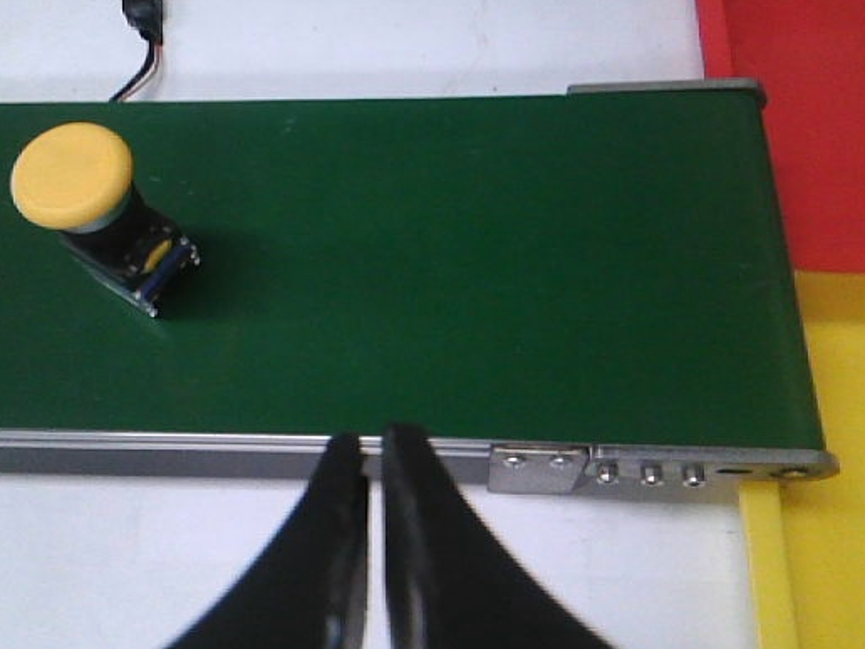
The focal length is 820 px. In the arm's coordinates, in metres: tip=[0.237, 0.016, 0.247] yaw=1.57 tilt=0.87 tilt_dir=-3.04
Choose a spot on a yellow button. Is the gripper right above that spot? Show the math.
Yellow button: at (72, 171)
Going straight down, the gripper lands at: (465, 641)
Error right in the picture: about -0.102 m
Error up in the picture: about 0.119 m
Picture right, in the arm's axes = (cos(yaw), sin(yaw)) = (cos(1.57), sin(1.57)) = (0.001, 1.000)
Picture up, in the arm's axes = (-sin(yaw), cos(yaw)) = (-1.000, 0.001)
Move = error right * picture right + error up * picture up = -0.102 * (0.001, 1.000) + 0.119 * (-1.000, 0.001) = (-0.119, -0.102) m
Goal = tip + move = (0.237, 0.016) + (-0.119, -0.102) = (0.118, -0.086) m
Length of the move = sqrt((-0.119)^2 + (-0.102)^2) = 0.157 m
Lined up (within 0.02 m)? 0.157 >= 0.02, so no
